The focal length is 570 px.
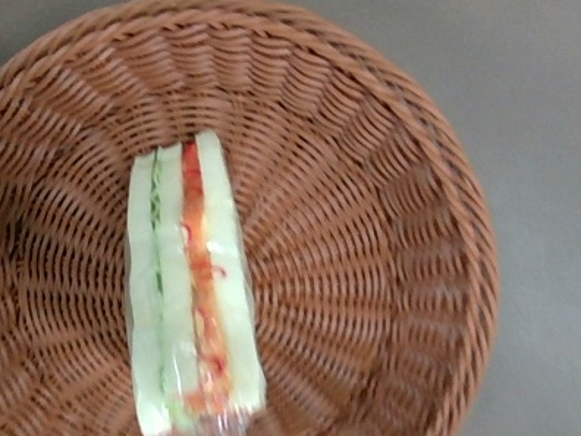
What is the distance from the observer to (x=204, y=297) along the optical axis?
228 mm

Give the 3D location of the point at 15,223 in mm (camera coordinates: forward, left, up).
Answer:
(303, 153, -3)

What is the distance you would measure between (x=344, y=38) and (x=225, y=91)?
72 millimetres

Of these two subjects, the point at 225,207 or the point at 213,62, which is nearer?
the point at 225,207

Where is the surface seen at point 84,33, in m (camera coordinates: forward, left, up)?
(0.263, 0.096, 0.085)

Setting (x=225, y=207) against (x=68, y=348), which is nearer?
(x=225, y=207)

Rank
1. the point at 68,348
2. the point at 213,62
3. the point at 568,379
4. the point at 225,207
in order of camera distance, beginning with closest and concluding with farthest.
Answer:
the point at 225,207 < the point at 213,62 < the point at 68,348 < the point at 568,379

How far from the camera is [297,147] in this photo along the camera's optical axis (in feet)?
1.037

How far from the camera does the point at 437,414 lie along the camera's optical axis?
0.951 ft

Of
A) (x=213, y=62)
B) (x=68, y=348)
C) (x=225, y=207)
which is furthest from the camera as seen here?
(x=68, y=348)

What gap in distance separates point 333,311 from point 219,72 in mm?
144

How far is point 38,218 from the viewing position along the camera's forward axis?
30.6 cm

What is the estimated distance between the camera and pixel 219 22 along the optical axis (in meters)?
0.267

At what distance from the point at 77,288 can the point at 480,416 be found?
10.01 inches

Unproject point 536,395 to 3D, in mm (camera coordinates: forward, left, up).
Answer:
(354, -149, -109)

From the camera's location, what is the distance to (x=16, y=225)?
30.5cm

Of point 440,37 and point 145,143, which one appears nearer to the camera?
point 145,143

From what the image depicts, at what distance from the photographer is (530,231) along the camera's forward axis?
0.345m

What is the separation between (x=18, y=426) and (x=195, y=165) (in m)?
0.177

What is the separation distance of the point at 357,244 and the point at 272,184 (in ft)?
0.191

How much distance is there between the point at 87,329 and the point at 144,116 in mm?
124

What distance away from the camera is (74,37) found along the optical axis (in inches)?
10.34

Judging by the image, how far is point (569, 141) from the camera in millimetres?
343
